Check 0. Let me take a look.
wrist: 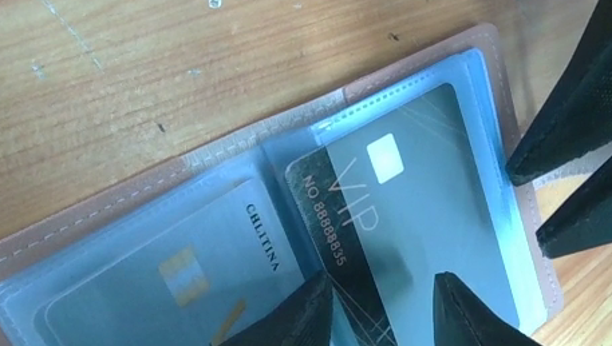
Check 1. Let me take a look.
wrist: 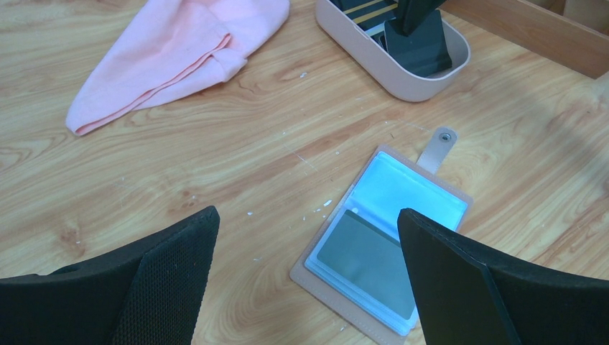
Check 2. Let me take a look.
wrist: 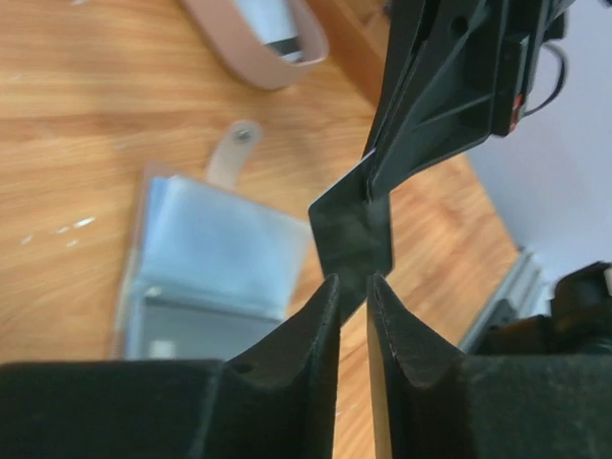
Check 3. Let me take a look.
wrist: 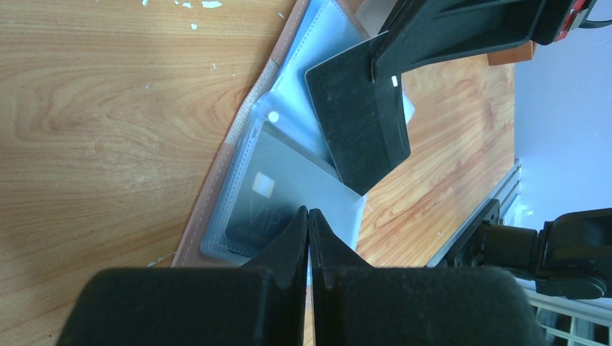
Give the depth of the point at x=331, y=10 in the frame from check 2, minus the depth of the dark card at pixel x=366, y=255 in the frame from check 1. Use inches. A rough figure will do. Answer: 8 inches
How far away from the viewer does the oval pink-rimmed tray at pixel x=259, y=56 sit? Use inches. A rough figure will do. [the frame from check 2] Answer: 13 inches
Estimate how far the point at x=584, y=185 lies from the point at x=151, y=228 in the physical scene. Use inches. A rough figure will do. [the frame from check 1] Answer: 17 inches
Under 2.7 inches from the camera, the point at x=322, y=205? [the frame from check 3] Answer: No
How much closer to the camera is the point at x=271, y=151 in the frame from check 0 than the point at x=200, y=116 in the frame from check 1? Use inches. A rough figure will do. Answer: 6 inches
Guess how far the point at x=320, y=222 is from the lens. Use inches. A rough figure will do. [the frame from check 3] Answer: 5 inches
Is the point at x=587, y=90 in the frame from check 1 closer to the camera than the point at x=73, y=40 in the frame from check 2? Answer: No
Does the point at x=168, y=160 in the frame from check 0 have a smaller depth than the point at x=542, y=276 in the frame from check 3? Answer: Yes
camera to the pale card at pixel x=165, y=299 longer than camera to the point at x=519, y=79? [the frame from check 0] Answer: No
